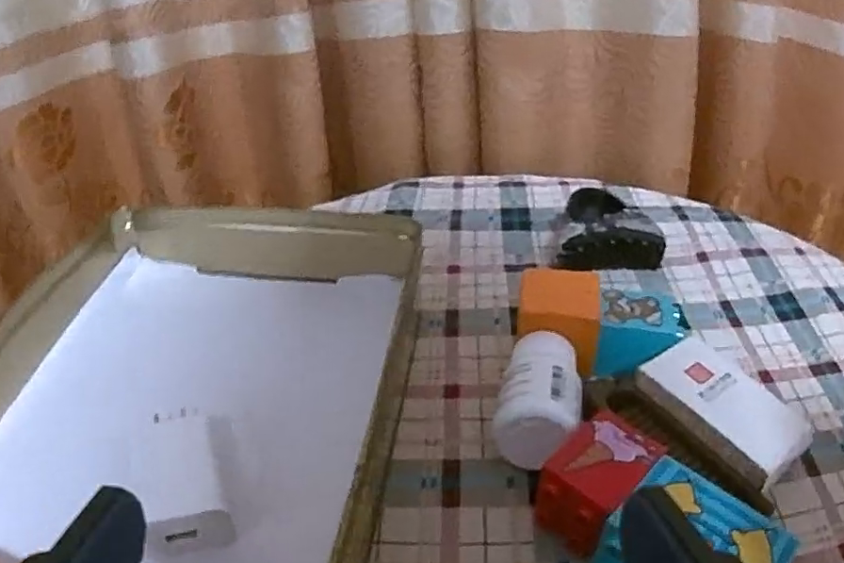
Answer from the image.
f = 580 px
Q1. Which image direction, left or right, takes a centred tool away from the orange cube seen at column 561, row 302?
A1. left

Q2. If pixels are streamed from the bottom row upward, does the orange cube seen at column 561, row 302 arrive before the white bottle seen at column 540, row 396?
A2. no

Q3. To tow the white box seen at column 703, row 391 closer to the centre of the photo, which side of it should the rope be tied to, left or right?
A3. left

